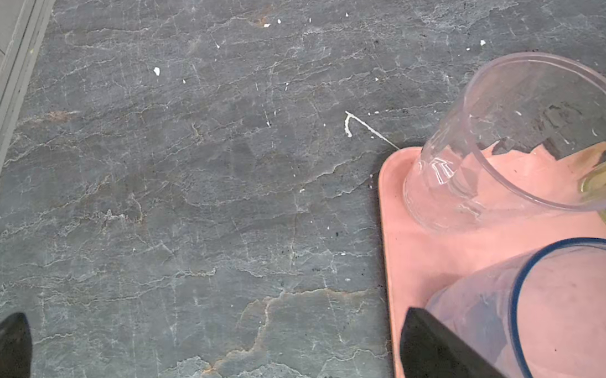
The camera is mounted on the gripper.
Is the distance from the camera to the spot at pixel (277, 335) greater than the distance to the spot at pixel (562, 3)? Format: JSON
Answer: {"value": false}
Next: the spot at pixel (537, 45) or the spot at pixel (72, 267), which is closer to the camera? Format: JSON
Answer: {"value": "spot at pixel (72, 267)"}
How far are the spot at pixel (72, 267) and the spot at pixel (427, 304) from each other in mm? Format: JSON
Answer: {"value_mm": 294}
